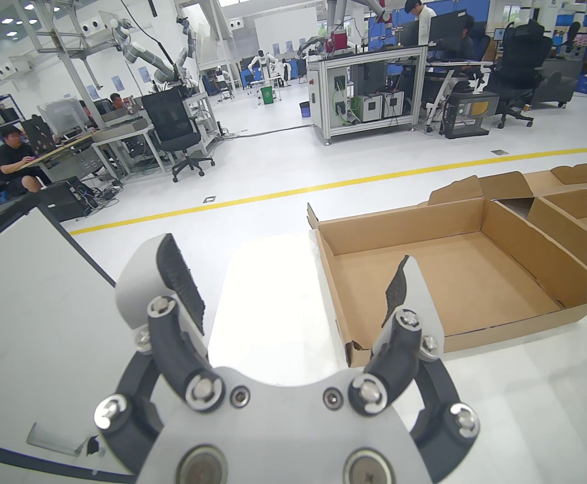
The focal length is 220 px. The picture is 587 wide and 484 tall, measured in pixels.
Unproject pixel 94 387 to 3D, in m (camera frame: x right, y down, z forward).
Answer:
(-0.409, 0.305, 0.435)

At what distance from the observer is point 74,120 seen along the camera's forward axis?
9.884ft

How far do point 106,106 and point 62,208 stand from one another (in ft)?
6.371

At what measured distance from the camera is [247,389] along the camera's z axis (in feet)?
0.201

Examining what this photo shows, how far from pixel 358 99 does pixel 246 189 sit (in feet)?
6.434

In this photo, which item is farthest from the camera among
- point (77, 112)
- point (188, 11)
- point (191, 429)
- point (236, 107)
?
point (236, 107)

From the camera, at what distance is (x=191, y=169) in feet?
10.210

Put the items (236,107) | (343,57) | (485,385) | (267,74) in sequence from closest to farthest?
(485,385), (343,57), (236,107), (267,74)

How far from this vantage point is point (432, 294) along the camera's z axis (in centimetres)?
32.6

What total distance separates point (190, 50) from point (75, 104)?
6.765ft

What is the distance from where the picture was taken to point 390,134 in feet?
9.497

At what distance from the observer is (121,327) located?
54.7 centimetres

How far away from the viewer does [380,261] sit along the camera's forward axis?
15.52 inches

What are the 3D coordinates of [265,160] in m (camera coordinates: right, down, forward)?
(-0.262, -1.112, 2.884)

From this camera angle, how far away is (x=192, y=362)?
0.226 ft

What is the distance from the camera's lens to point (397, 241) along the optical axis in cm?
41.6

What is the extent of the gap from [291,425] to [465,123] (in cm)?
372.0

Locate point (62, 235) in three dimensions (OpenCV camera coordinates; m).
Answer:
(-0.476, -0.019, 0.438)

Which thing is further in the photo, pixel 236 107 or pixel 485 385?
pixel 236 107

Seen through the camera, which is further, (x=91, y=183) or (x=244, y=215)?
(x=91, y=183)

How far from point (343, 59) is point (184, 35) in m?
3.533

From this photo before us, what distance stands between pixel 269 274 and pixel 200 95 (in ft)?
12.586

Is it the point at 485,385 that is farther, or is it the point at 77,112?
the point at 77,112
